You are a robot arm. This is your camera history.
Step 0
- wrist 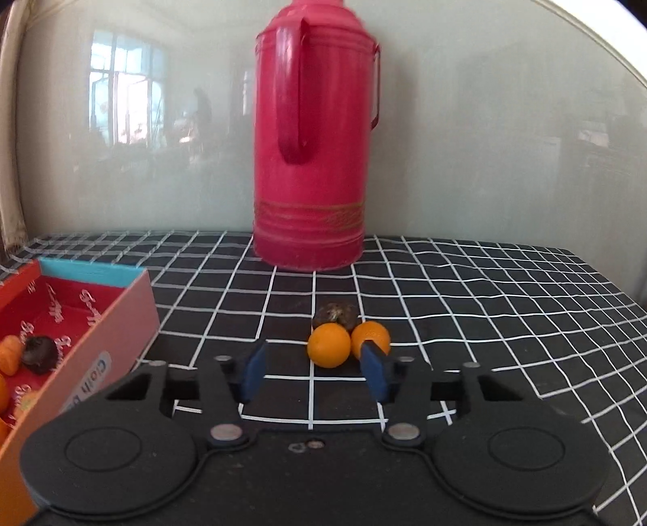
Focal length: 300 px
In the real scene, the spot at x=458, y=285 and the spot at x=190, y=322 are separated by 0.291 meters, point to point.
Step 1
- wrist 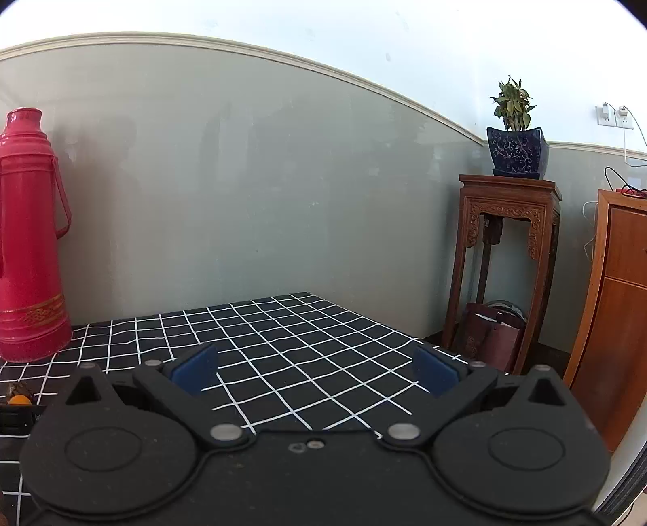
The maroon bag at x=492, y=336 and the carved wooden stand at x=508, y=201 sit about 0.391 meters from each other.
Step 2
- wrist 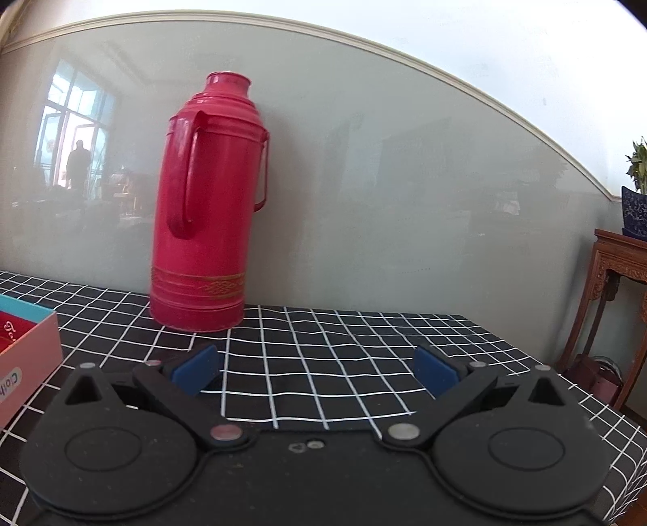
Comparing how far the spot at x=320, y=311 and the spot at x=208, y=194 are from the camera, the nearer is the spot at x=208, y=194.
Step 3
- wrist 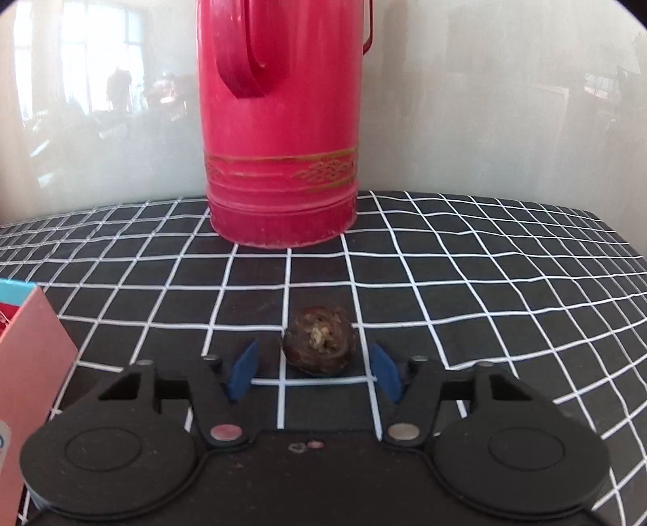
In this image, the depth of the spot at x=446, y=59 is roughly 0.267 meters.
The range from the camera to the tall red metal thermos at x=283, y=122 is 0.189 meters.
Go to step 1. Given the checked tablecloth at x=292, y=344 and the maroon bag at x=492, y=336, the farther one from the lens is the maroon bag.
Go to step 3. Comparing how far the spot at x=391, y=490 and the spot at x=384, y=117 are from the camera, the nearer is the spot at x=391, y=490.
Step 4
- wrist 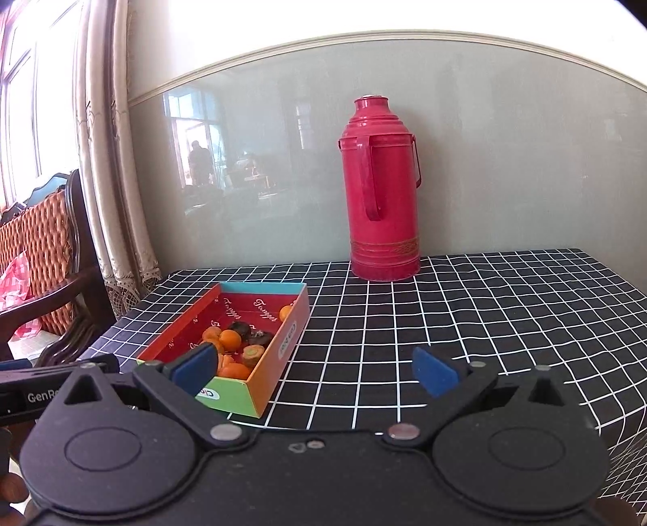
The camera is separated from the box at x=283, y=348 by 0.365 meters.
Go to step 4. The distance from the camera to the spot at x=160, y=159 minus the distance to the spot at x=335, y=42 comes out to 0.177 meters.
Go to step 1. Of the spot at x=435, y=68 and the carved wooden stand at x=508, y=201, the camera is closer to the carved wooden stand at x=508, y=201.
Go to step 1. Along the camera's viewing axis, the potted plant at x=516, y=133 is 0.665 meters out.
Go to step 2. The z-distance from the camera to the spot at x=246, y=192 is 0.372 meters.
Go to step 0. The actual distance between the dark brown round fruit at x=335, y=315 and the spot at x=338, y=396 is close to 0.066 meters.
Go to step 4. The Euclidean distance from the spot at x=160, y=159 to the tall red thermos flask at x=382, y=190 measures 0.609 meters.
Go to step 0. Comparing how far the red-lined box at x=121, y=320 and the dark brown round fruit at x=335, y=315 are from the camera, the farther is the dark brown round fruit.
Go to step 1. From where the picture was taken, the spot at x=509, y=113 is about 0.711 meters away.
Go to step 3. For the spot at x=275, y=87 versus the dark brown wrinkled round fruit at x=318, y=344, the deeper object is the spot at x=275, y=87.
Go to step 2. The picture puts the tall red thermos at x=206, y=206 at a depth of 0.336 meters.
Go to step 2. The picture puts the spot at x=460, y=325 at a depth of 0.562 meters.
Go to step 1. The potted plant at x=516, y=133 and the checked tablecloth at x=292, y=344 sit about 0.838 meters from each other.
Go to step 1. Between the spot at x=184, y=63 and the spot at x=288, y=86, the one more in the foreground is the spot at x=184, y=63.
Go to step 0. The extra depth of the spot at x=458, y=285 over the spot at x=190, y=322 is 0.077 meters.
